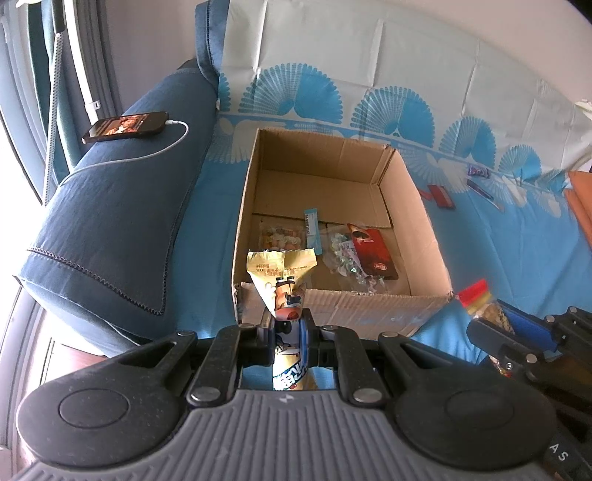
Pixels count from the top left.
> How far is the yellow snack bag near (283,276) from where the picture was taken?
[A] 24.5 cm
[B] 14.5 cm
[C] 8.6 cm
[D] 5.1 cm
[B]
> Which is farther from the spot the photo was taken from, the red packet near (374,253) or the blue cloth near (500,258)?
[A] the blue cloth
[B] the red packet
[A]
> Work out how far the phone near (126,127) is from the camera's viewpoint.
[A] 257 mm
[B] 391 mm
[B]
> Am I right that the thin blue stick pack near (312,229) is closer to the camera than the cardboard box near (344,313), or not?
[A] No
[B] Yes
[A]
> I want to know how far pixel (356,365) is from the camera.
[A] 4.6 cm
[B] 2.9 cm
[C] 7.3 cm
[C]
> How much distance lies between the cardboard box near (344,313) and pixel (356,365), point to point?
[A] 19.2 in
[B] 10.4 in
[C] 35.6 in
[B]
